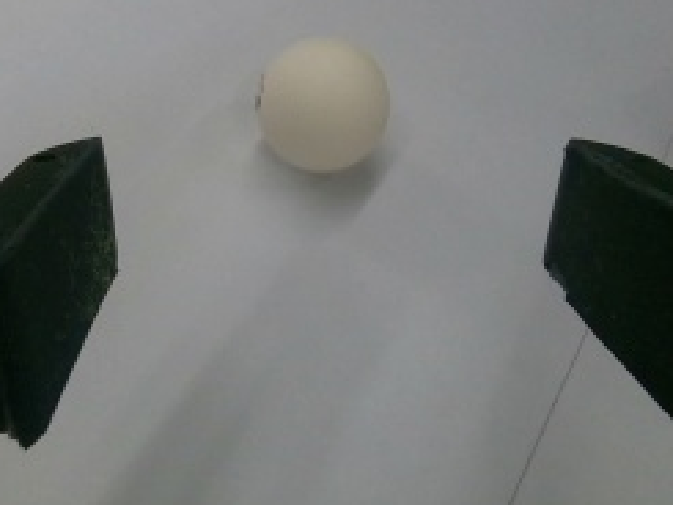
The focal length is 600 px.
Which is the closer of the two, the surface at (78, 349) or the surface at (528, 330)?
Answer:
the surface at (78, 349)
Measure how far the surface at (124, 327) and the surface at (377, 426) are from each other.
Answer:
69 millimeters
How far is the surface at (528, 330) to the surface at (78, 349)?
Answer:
125 millimeters
